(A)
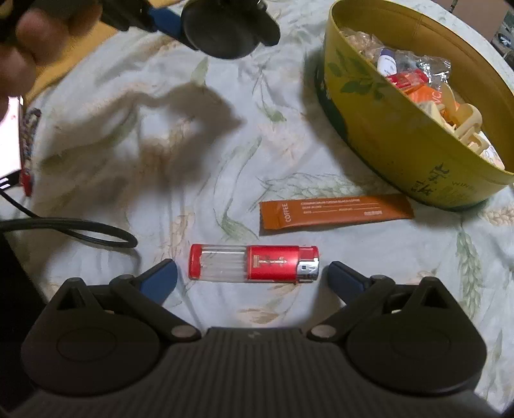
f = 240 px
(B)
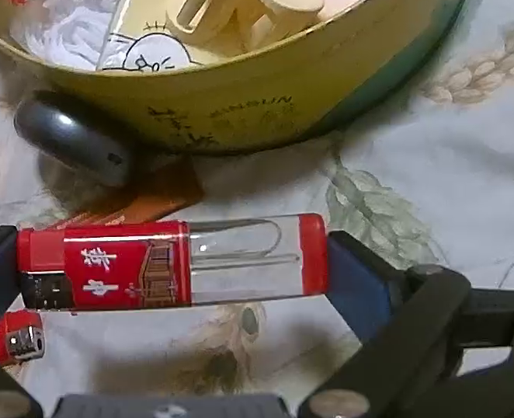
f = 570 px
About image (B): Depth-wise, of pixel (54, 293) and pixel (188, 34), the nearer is pixel (54, 293).
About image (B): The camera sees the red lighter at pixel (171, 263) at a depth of 129 mm.
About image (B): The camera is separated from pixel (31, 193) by 276 mm.
